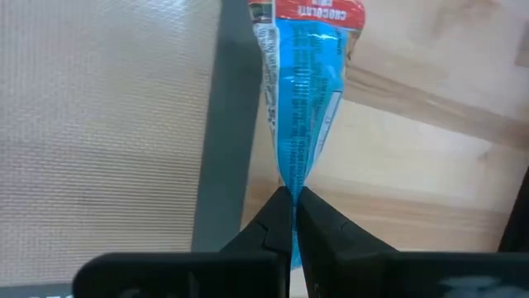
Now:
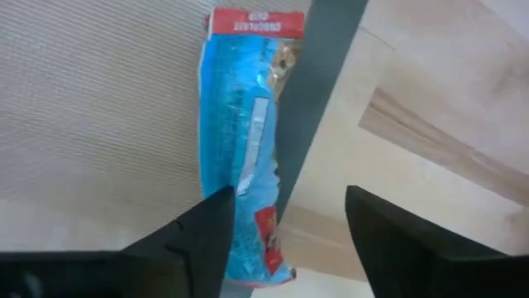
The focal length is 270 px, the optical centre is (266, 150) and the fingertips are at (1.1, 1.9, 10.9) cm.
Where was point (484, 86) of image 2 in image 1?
[423, 28]
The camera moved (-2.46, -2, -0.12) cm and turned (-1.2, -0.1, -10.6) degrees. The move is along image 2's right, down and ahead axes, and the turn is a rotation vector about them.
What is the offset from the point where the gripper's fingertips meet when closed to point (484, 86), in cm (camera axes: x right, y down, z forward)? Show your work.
Same point in image 1: (423, 28)
Lens distortion: small
Corrected for the turn = (423, 28) rotated by (1.2, 0.1, 10.6) degrees = (445, 52)
Disparity in x = 445 - 484 = -39 px
Pixels from centre = 445 - 266 = 179 px
Depth = (focal length × move right - pixels from centre × move ahead) / disparity = (270 × (-2.46) - 179 × (-0.12)) / (-39) = (-664.2 - (-21.48)) / (-39) = -642.72 / (-39) = 16.5 cm
Right of the camera ≈ 13.5 cm
Down from the camera ≈ -3.9 cm
From the fingertips = (right, down, depth) - fingertips = (13.5, -3.9, 16.5) - (1.1, 1.9, 10.9) = (12.4, -5.8, 5.6) cm
Between the fingers? no
